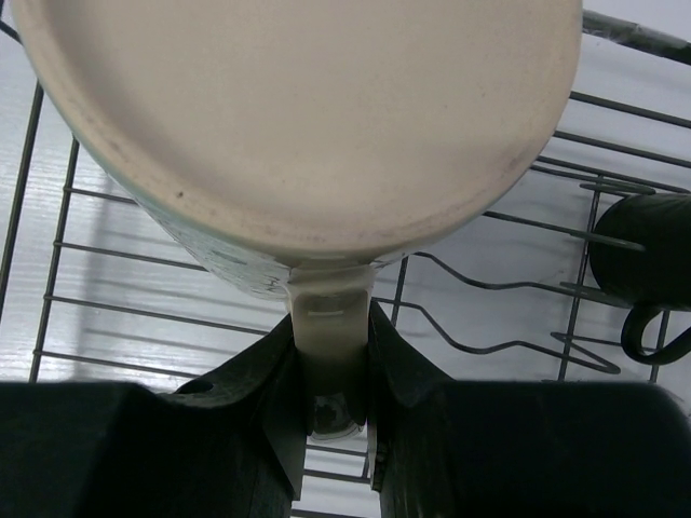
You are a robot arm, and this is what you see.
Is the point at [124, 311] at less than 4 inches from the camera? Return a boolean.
False
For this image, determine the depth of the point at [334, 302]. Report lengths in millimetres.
About 95 millimetres
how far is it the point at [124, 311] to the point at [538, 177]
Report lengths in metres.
About 0.263 metres
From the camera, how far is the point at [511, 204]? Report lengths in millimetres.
About 274 millimetres
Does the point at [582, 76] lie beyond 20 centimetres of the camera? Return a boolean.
True
